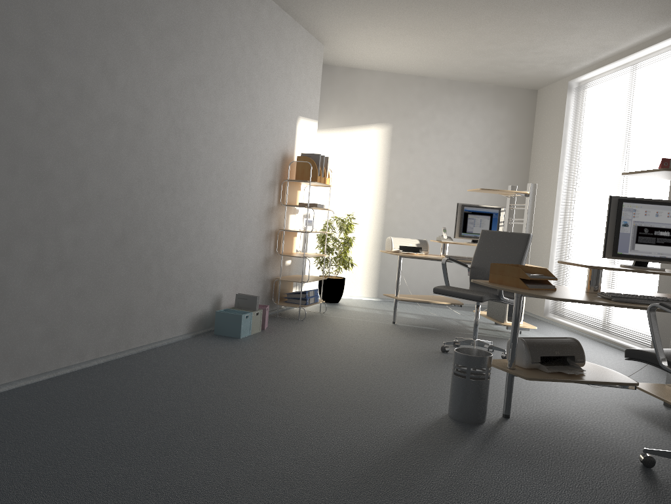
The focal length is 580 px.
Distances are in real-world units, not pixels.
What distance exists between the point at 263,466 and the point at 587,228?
532cm

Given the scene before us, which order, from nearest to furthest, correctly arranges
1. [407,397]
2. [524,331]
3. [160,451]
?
[160,451] < [407,397] < [524,331]

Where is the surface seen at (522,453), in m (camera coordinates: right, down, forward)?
(0.89, 0.96, 2.75)

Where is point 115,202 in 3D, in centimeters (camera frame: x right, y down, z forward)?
(-139, -31, 369)

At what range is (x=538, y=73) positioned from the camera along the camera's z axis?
7059 mm

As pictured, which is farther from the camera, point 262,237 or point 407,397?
point 262,237

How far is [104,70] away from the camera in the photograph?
11.4 feet

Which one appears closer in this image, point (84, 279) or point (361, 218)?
point (84, 279)

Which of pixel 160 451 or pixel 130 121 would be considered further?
pixel 130 121

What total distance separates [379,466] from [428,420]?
0.71m

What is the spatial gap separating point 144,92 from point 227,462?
2.54 meters

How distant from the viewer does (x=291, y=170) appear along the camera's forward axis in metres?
6.17

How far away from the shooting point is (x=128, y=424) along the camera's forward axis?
2.70 meters

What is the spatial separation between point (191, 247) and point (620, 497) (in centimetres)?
332

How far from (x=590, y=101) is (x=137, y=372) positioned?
577 cm

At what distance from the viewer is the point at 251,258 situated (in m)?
5.50

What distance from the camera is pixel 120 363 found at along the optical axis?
12.1ft

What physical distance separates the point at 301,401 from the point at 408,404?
622mm

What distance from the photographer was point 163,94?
4.03 m

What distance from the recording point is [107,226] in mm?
3641

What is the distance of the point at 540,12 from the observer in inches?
201

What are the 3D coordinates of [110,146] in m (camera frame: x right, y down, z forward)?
(-1.39, -0.65, 3.59)

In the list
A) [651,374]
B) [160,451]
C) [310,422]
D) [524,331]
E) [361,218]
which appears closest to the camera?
[160,451]
